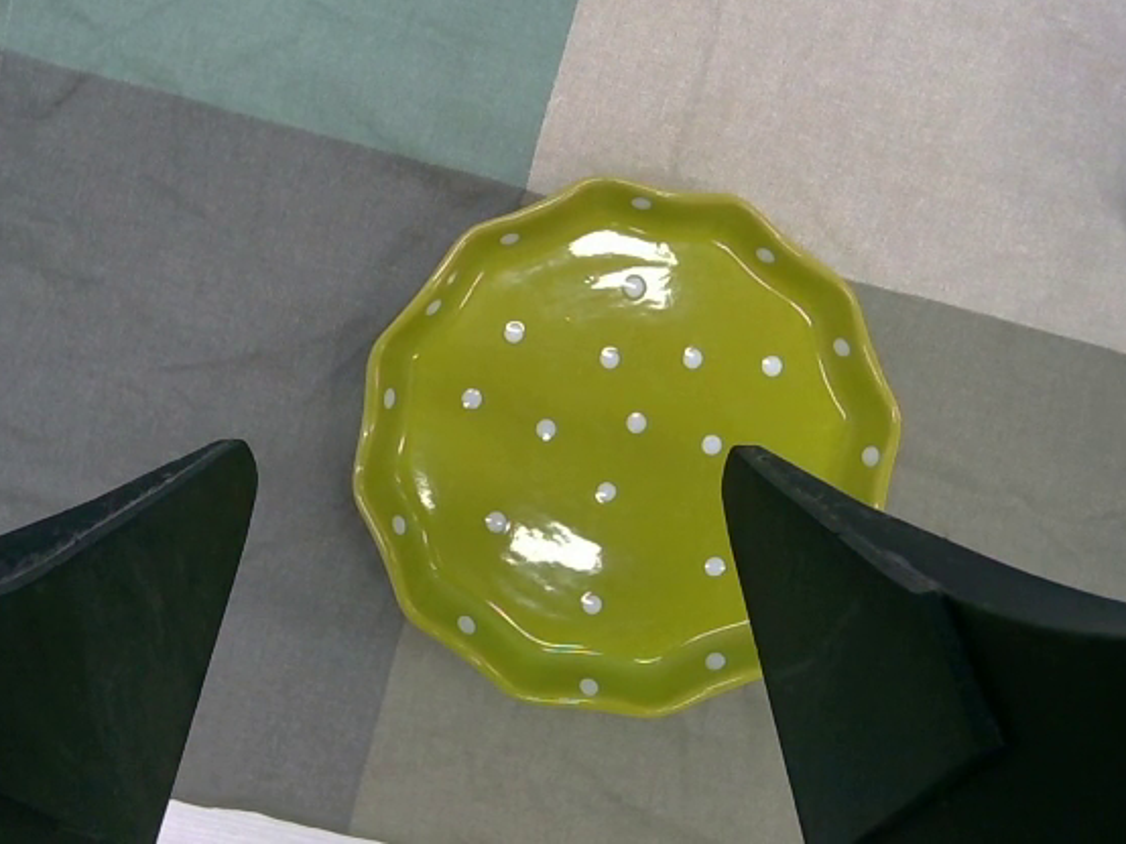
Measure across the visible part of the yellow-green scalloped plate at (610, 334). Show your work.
Real size ~ 18.8 cm
Edge pixels: (460, 654), (773, 230)
Apparent size = sqrt((773 - 460)**2 + (654 - 230)**2) = 527 px
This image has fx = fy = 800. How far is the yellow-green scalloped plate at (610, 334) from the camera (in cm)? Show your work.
Distance = focal length * real size / apparent size = 800 * 18.8 / 527 = 28.5 cm
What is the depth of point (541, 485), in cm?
29.4
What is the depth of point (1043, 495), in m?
0.309
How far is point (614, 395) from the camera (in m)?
0.293
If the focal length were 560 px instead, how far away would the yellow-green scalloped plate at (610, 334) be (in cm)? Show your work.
Distance = focal length * real size / apparent size = 560 * 18.8 / 527 = 20.0 cm
